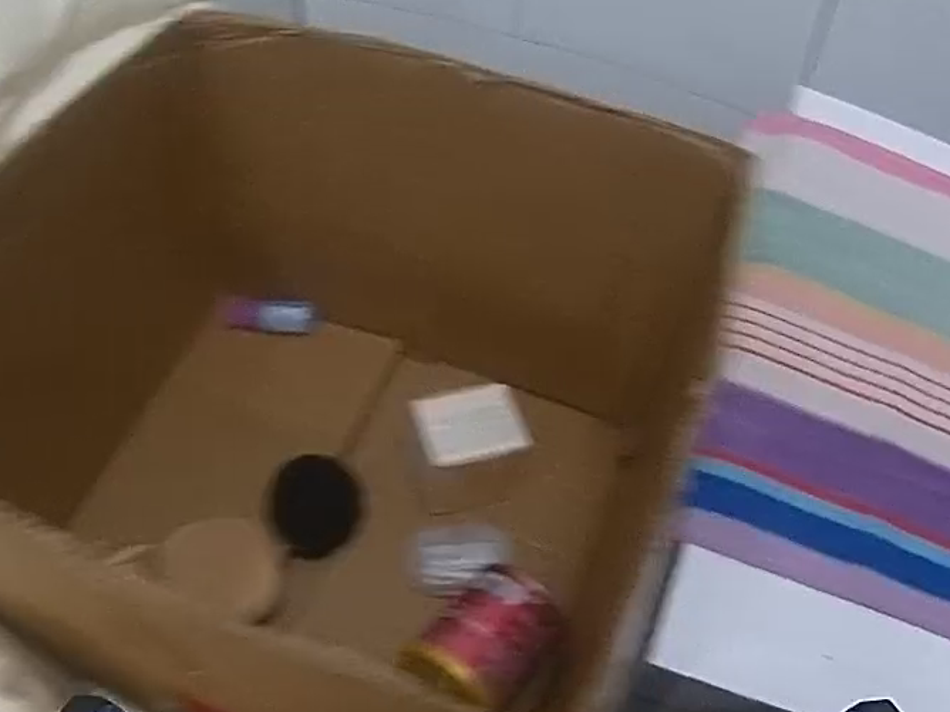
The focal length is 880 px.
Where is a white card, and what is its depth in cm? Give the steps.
Pixel: (471, 424)
Edge pixels: (419, 438), (521, 412)
Size in the image = √((521 - 419)² + (438 - 412)²) = 105 px
True size ≈ 5.6 cm
Depth = focal length × true size / size in the image = 880 × 5.6 / 105 = 46.9 cm
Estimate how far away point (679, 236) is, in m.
0.405
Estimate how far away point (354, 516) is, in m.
0.471
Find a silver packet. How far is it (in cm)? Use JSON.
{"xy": [457, 554], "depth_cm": 46.1}
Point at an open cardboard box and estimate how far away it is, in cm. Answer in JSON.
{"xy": [30, 303], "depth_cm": 37.1}
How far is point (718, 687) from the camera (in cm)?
40.9
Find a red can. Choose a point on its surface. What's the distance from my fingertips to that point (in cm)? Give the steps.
Where the fingertips would meet: pixel (475, 695), depth ≈ 13.1 cm
Red can: pixel (485, 637), depth ≈ 39.8 cm
Forward = object depth - fingertip depth = 39.8 - 13.1 = 26.7 cm
Right of the fingertips ≈ 0.4 cm
Down from the fingertips ≈ 4.3 cm
Straight-line distance = √(forward² + right² + down²) = √(26.7² + 0.4² + 4.3²) = 27.0 cm
